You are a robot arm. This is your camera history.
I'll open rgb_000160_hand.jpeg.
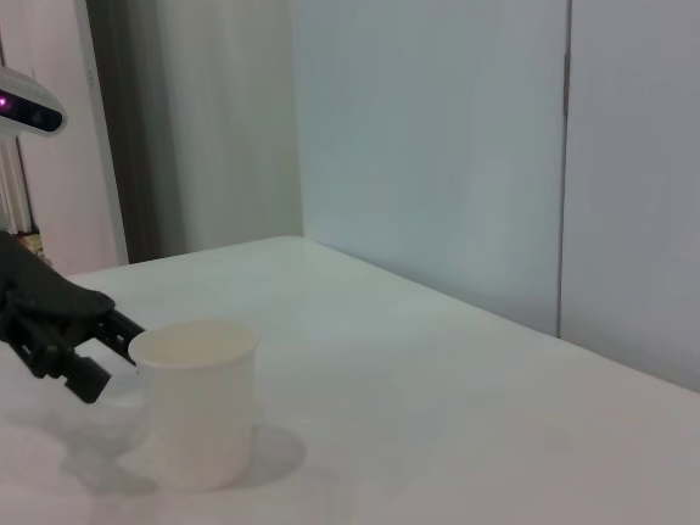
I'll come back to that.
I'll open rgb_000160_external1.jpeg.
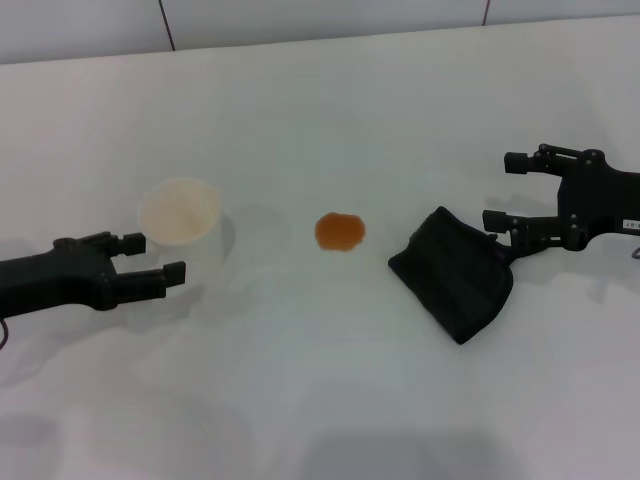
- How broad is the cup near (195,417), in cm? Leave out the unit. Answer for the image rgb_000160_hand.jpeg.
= 6.4
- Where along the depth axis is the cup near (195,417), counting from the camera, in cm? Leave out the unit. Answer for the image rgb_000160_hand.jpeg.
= 41.2
